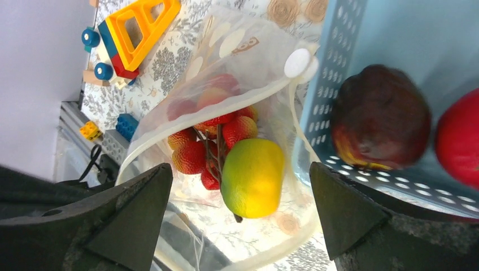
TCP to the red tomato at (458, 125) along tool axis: 1.2 inches.
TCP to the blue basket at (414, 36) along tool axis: 4.9 inches.
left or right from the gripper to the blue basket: Right.
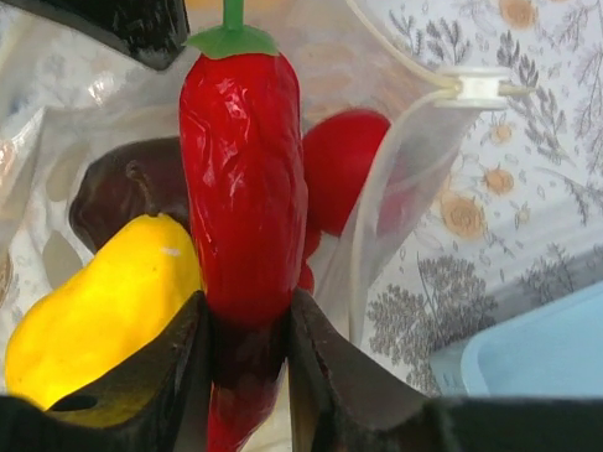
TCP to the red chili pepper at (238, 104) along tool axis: 0.2 inches.
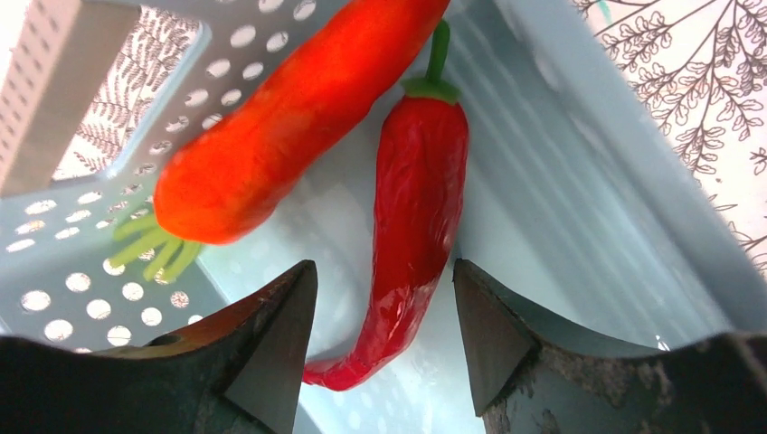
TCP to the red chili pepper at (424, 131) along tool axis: 0.6 inches.
